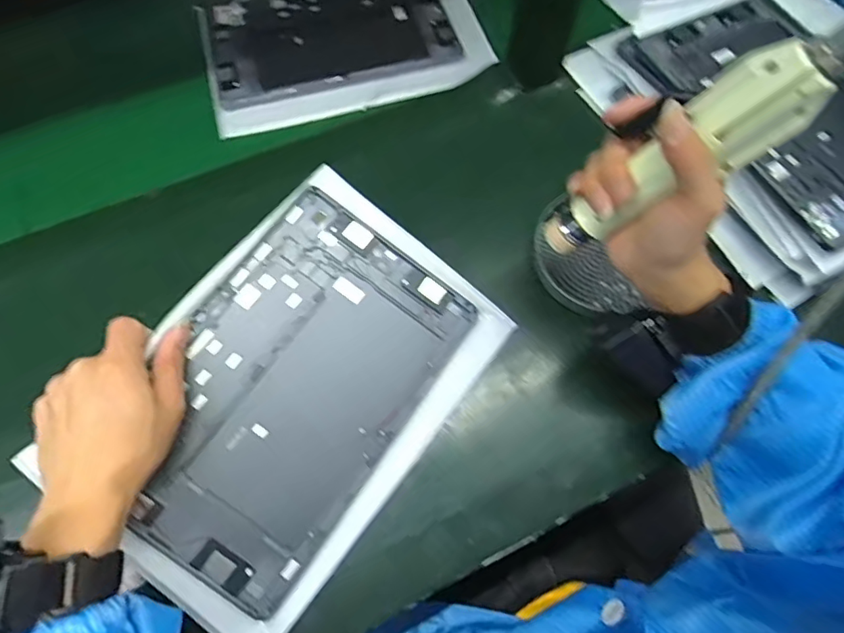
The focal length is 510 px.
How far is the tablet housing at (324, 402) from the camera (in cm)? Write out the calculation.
Opposite edges: (387, 243), (167, 556)
True span ≈ 27.4 cm
Span in pixels = √((387 − 167)² + (556 − 243)²) = 383 px
Distance from the camera = focal length × true span ÷ span in pixels = 510 × 27.4 ÷ 383 = 36.5 cm
